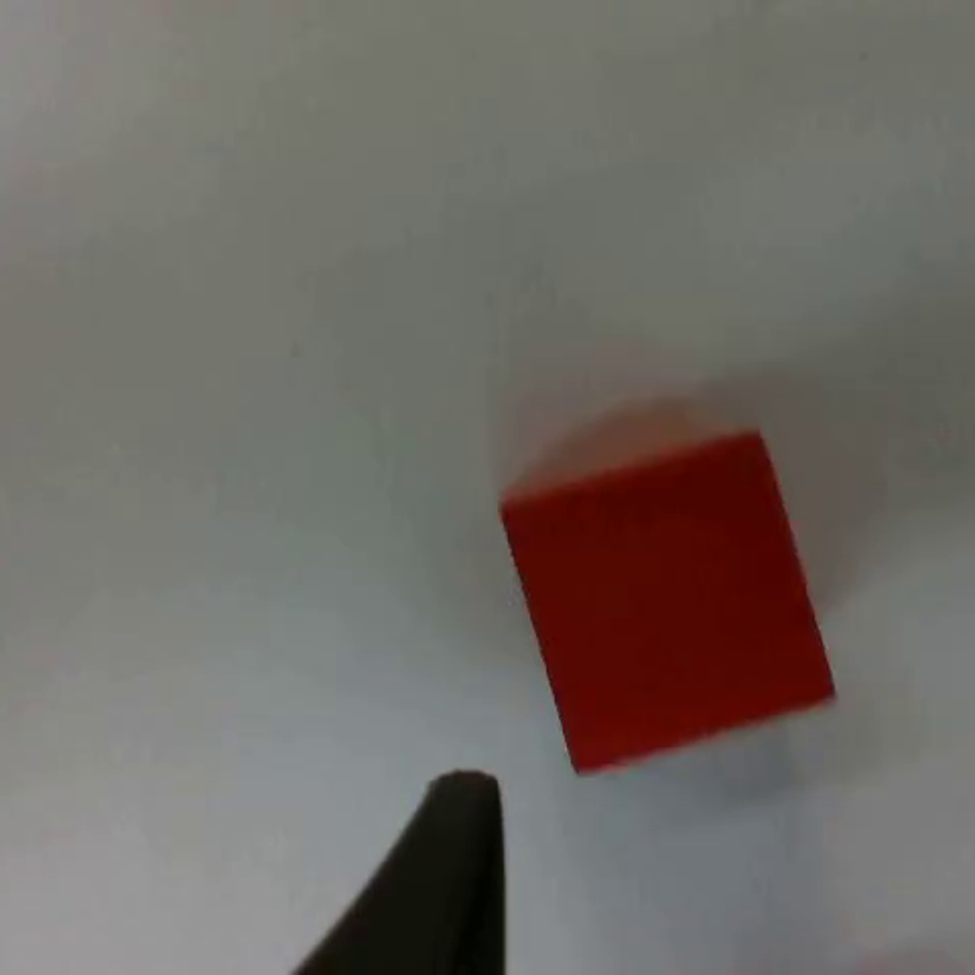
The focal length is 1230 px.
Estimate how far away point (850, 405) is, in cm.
25.9
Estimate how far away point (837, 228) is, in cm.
25.9
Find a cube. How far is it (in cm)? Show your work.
Pixel: (665, 602)
Edge pixels: (630, 466), (707, 736)
Size in the image = sqrt((707 - 630)^2 + (736 - 466)^2) = 281 px
Physical size ≈ 4.7 cm
Distance = focal length * physical size / size in the image = 1230 * 4.7 / 281 = 20.6 cm
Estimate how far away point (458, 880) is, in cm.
9.2
